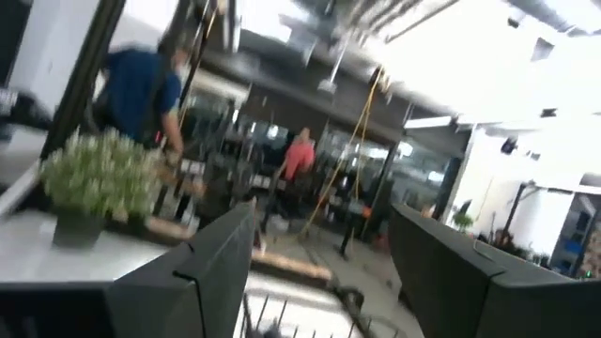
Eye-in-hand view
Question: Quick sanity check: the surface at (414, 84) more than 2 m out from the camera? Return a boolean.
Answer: True

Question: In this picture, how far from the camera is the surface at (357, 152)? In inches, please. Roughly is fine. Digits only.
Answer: 172

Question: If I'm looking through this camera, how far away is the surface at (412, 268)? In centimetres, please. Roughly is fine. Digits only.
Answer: 9

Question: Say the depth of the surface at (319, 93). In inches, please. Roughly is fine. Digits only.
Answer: 168

